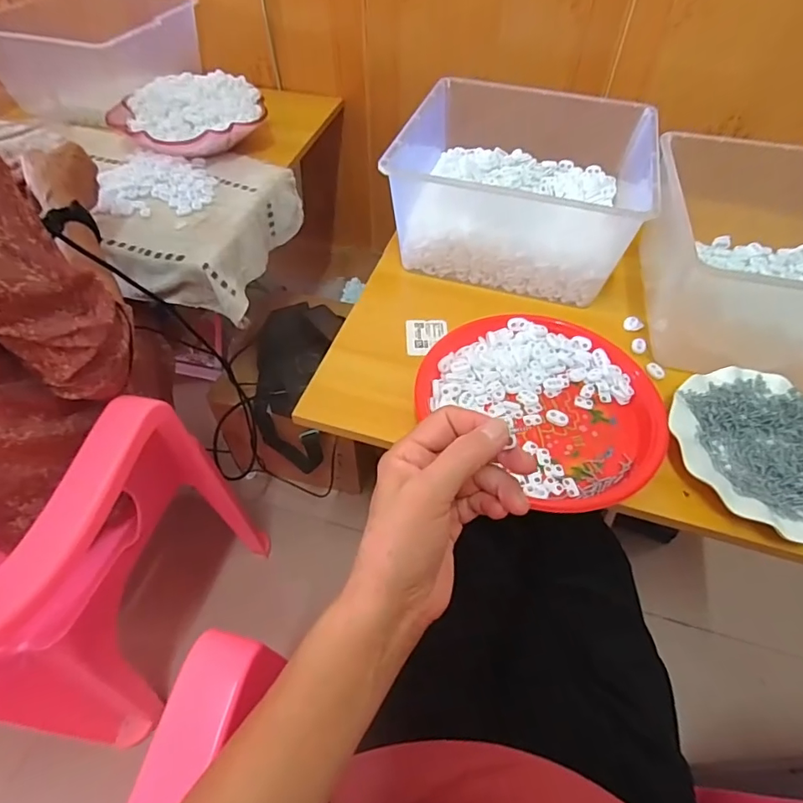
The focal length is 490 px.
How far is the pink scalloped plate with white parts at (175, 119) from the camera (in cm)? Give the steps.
Endpoints: (106, 122), (266, 108)
True size ≈ 27.2 cm
Apparent size = sqrt((266 - 106)^2 + (122 - 108)^2) = 161 px
Depth = focal length * true size / apparent size = 490 * 27.2 / 161 = 82.8 cm
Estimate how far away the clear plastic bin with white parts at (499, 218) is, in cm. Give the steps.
Endpoints: (377, 166), (658, 166)
True size ≈ 36.9 cm
Apparent size = 658 - 377 = 281 px
Depth = focal length * true size / apparent size = 490 * 36.9 / 281 = 64.3 cm
